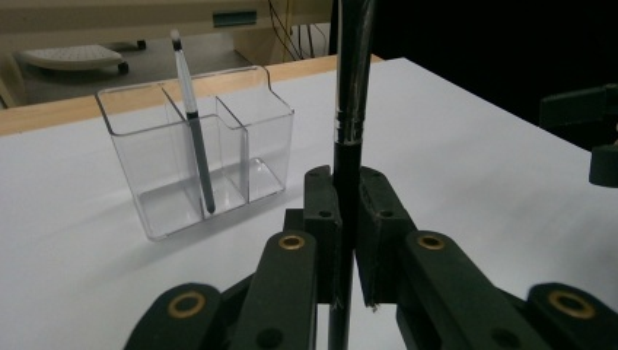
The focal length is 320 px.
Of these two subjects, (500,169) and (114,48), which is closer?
(500,169)

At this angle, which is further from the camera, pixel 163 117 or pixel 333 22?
pixel 333 22

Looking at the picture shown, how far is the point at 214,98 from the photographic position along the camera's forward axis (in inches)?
10.50

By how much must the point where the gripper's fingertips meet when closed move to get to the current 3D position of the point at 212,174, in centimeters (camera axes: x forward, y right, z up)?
(12.5, -8.3, 0.8)

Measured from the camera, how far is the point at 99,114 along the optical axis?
1.302 feet

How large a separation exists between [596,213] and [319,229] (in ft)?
1.307

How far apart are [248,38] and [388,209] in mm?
2073

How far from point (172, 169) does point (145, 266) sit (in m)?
0.077

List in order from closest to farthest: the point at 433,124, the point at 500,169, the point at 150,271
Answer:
the point at 150,271 → the point at 500,169 → the point at 433,124

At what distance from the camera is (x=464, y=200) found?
32.7 cm

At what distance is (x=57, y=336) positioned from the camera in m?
0.190

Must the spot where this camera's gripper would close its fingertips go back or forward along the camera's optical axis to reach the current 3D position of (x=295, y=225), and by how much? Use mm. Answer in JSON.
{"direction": "back", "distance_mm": 26}

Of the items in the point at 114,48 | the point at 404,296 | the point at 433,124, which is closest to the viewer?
the point at 404,296

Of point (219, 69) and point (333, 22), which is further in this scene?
point (219, 69)

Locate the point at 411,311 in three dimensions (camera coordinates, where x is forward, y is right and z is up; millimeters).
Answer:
(70, 23, -30)

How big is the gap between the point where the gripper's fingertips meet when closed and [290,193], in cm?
19.4

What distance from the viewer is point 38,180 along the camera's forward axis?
280 millimetres

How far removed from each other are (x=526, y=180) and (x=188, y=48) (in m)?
2.144

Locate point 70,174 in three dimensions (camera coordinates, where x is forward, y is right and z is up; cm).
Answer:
(29.0, -22.1, 0.1)

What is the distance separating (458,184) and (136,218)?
1.049ft

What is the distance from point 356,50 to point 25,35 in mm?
1461

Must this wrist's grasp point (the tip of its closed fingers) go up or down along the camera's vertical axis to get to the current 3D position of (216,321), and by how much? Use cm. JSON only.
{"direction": "down", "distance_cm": 1.8}

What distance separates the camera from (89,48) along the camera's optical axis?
1597 mm

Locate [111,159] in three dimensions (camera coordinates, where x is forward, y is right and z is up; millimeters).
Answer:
(310, -195, 15)

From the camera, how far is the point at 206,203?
0.834 feet

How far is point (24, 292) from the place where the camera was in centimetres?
20.7

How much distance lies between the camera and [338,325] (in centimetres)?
9.9
